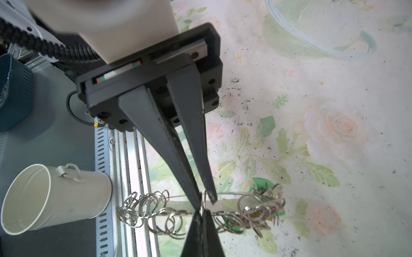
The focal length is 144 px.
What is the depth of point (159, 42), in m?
0.10
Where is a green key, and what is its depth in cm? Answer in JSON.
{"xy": [261, 182], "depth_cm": 25.8}
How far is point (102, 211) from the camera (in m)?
0.31
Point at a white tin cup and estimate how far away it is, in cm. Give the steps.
Location: (56, 195)
Opposite edges: (48, 166), (60, 223)
Span in the image = sqrt((60 - 48)^2 + (223 - 166)^2) = 58 px
Physical span: about 9.4 cm
Distance = focal length * physical span / span in the image = 144 * 9.4 / 58 = 23.3 cm
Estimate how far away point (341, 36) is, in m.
0.30
